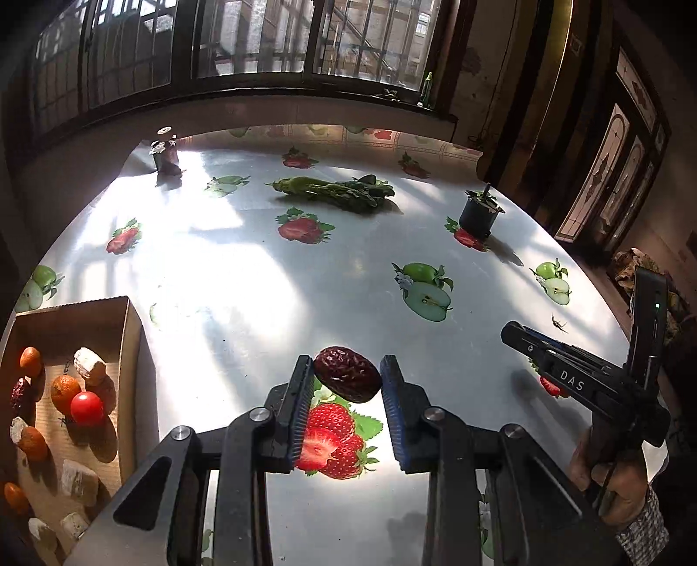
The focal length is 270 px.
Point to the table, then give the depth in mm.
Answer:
(244, 279), 262 mm

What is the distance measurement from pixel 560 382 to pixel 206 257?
0.35 metres

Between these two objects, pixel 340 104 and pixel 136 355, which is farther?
pixel 340 104

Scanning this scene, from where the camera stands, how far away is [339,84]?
0.98 meters

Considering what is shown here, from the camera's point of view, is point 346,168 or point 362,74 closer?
point 346,168

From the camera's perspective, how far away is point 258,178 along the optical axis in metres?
0.43

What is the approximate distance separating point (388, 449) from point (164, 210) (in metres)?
0.43

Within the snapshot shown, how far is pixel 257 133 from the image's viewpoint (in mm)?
497

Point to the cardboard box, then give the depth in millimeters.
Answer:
(126,331), 160 millimeters

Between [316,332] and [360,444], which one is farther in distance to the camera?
[316,332]

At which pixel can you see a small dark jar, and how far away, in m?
(166, 154), 0.404 m

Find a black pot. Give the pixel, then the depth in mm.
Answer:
(478, 213), 383 mm

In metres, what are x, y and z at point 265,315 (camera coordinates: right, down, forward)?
(-0.075, 0.020, 0.237)

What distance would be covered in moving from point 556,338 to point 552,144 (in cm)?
125.5

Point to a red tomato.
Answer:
(87,407)

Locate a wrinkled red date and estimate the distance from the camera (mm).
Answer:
(346, 373), 109 mm

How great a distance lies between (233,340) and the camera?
21.4 centimetres

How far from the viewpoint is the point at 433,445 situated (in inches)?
2.66

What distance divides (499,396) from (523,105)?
4.687ft

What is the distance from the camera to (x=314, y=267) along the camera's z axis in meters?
0.29

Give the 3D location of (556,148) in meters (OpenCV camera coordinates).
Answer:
(1.064, -0.737, 0.895)

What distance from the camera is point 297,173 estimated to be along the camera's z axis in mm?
466

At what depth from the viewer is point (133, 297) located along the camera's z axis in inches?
8.66
